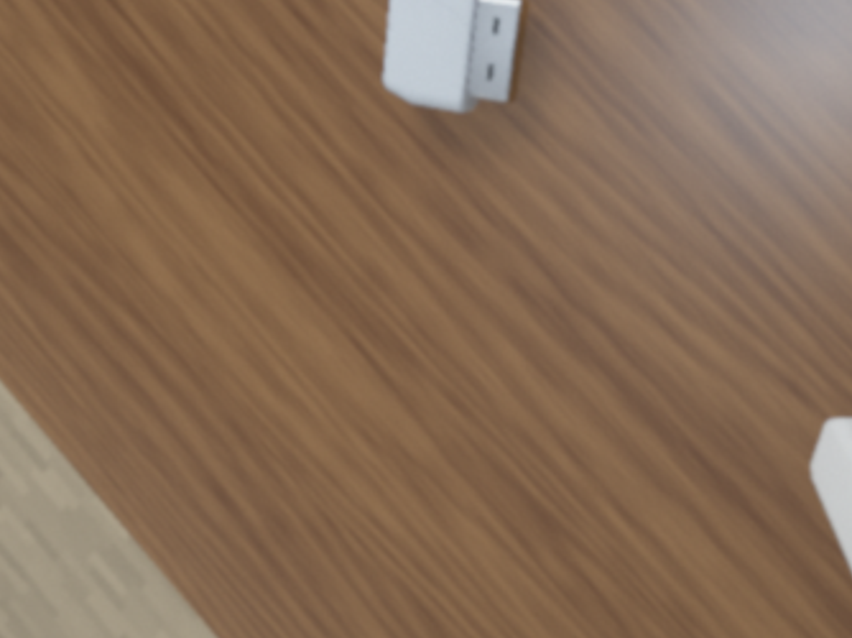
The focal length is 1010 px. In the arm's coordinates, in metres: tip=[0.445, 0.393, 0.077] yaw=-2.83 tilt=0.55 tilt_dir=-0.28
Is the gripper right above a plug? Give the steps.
Plug: at (452, 39)
Where the gripper would land: (614, 265)
Offset right in the picture ~ -0.032 m
Offset up in the picture ~ 0.043 m
Picture right, in the arm's axes = (cos(yaw), sin(yaw)) = (cos(-2.83), sin(-2.83)) = (-0.952, -0.307)
Picture up, in the arm's axes = (-sin(yaw), cos(yaw)) = (0.307, -0.952)
Move = offset right * picture right + offset up * picture up = -0.032 * (-0.952, -0.307) + 0.043 * (0.307, -0.952) = (0.044, -0.031) m
New position = tip + move = (0.445, 0.393) + (0.044, -0.031) = (0.489, 0.362) m
Length of the move = sqrt(0.044**2 + (-0.031)**2) = 0.054 m
Lined up (within 0.02 m)? 0.054 >= 0.02, so no
